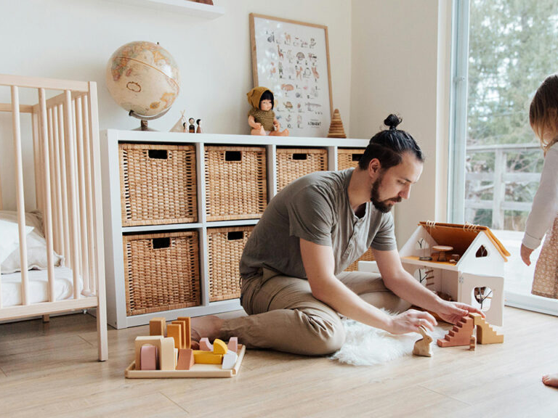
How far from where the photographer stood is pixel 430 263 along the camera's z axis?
211 centimetres

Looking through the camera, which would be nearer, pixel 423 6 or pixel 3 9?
pixel 3 9

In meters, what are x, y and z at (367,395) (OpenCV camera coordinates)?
(0.23, 0.48, 1.40)

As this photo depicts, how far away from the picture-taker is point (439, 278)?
228 cm

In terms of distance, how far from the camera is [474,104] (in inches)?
99.6

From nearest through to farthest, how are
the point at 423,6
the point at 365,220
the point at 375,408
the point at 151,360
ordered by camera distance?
the point at 375,408, the point at 151,360, the point at 365,220, the point at 423,6

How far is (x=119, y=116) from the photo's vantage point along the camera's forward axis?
2.50 metres

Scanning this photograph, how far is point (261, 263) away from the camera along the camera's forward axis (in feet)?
6.34

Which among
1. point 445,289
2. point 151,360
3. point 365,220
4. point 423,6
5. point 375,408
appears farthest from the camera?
point 423,6

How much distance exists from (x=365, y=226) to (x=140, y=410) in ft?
3.08

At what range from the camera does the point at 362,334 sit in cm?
183

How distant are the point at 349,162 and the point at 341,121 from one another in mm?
274

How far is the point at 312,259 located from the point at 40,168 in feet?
3.87

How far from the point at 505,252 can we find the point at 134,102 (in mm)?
1587

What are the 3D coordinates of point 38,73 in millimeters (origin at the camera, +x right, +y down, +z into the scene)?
(-991, -559, 2333)

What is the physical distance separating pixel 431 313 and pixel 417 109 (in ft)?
3.53

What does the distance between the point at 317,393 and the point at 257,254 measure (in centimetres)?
65

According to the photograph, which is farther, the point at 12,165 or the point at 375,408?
the point at 12,165

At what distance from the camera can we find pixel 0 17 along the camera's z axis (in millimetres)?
2248

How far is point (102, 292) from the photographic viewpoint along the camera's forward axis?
1.74 metres

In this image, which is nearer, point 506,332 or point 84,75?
point 506,332

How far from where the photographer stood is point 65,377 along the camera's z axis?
160 cm

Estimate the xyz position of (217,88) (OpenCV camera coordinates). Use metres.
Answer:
(-0.30, -0.60, 2.74)
